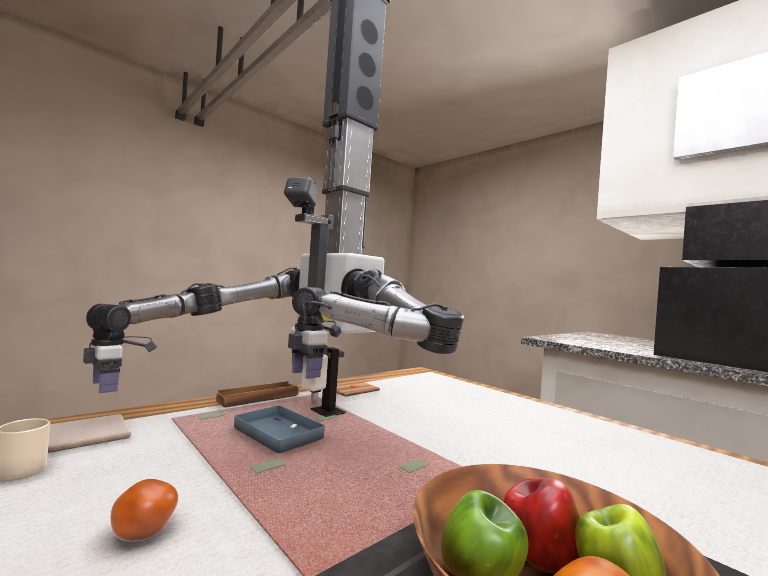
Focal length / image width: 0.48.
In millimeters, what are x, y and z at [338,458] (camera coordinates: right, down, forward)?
(-110, 412, 919)

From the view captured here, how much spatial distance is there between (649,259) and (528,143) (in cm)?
159.0

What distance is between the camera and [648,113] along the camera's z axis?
1.85 meters

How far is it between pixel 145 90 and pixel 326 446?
3.19 meters

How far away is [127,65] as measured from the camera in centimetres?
282.3

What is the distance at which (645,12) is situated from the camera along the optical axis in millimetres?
2022

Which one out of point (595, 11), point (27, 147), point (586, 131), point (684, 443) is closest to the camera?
point (684, 443)

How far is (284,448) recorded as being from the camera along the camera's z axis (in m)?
0.93

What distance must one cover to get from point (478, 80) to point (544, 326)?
2203 mm

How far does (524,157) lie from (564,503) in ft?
12.56

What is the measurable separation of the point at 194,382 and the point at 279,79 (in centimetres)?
257.8

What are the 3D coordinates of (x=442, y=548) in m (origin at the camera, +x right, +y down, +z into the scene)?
(0.082, 0.363, 0.530)

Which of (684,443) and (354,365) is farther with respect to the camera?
(354,365)

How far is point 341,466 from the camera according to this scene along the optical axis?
2.888 ft

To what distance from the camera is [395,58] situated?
101.64 inches

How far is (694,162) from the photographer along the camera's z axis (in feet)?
5.63

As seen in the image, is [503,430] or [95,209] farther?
[95,209]

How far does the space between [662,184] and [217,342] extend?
334.3 centimetres

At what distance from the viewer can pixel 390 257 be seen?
15.456 ft

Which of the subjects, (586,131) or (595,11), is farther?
(586,131)

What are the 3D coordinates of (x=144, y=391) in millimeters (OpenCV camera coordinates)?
(-1893, 818, 3004)

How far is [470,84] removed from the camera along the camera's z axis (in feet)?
9.33

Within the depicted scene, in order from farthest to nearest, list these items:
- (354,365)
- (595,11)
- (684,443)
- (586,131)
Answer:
(354,365) → (586,131) → (595,11) → (684,443)
